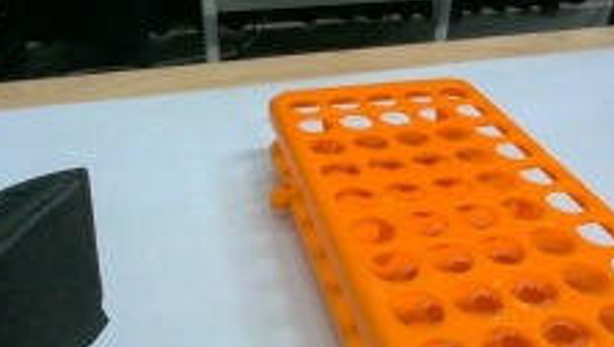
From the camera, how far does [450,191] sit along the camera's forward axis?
0.884ft

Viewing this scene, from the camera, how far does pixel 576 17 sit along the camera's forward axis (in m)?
2.470

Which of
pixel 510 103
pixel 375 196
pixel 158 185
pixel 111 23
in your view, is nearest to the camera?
pixel 375 196

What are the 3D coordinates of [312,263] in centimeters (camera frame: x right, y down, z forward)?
(0.3, 4.1, 27.6)

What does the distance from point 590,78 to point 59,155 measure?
0.415 metres

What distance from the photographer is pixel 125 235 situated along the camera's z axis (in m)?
0.309

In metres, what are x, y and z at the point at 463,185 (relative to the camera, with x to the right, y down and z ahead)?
(0.072, 0.006, 0.271)

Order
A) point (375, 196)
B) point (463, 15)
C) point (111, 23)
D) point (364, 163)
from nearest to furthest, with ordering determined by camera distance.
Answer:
point (375, 196) → point (364, 163) → point (111, 23) → point (463, 15)

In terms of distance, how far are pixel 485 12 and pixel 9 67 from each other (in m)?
1.803

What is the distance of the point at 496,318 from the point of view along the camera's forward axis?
0.659ft

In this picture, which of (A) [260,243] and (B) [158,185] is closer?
(A) [260,243]

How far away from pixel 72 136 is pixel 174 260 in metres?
0.144

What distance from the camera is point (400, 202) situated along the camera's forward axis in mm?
261

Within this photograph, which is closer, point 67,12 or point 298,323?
point 298,323

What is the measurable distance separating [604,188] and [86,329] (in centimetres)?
34.1

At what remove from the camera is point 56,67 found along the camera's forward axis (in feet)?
6.146

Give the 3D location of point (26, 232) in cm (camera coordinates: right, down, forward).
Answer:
(-3.4, 0.7, 7.2)

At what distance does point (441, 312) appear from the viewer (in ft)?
0.670

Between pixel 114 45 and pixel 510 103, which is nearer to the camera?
pixel 510 103

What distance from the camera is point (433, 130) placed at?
30.9 cm

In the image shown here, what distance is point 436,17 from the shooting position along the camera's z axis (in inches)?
74.51

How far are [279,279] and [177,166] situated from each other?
0.378 feet

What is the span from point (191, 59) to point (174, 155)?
1.713m
